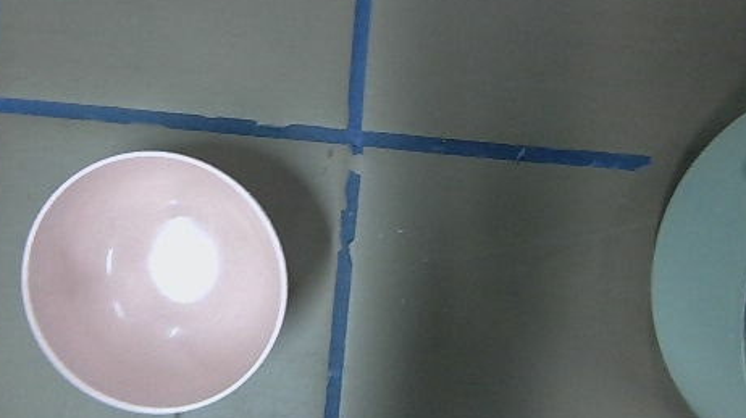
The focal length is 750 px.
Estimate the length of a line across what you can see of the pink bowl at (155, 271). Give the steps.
Actual size ≈ 14.7 cm
Edge pixels: (23, 282), (286, 282)
Apparent size = 286 - 23 = 263 px
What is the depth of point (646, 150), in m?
0.462
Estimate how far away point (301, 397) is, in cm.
48.6
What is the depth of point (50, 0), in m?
0.473
